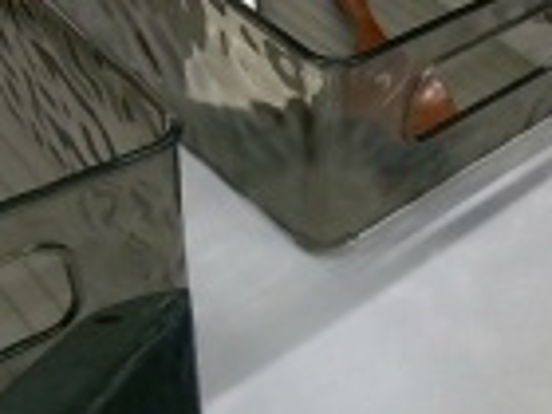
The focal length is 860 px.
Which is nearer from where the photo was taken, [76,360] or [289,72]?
[76,360]

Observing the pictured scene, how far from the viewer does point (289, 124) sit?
0.26 m

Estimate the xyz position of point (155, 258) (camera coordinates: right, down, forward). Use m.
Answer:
(-0.029, 0.014, 0.230)

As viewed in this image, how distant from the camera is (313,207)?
0.27 meters

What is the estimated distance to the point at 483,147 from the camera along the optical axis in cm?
31.3

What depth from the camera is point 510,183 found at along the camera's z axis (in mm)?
312

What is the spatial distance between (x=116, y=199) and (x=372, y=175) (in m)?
0.09

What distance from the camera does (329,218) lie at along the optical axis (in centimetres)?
27.3

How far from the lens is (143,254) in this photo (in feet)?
0.74

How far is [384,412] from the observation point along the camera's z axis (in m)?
0.24

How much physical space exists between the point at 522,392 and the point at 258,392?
3.08 inches

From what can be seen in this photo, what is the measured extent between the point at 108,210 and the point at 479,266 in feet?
0.42

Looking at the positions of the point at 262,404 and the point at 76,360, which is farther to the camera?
the point at 262,404

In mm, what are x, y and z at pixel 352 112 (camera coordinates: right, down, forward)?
(23, -27, 246)

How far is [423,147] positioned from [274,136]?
5.2 centimetres

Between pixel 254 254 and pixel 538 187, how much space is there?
0.362 ft

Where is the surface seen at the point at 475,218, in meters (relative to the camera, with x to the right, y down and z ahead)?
(0.071, 0.004, 0.298)

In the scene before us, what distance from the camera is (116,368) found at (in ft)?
0.27

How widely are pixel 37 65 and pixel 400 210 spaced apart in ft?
0.40

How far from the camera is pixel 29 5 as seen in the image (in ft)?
0.87
